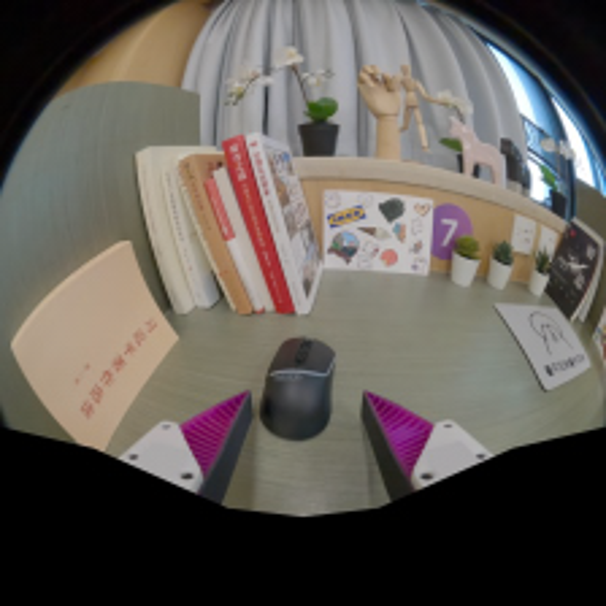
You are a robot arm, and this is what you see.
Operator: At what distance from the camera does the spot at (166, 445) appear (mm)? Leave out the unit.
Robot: 76
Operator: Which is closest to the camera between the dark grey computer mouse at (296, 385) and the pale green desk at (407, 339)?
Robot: dark grey computer mouse
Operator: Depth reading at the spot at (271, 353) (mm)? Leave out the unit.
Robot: 264
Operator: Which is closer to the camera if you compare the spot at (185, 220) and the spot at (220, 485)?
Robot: spot at (220, 485)
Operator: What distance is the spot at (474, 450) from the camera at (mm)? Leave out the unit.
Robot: 62
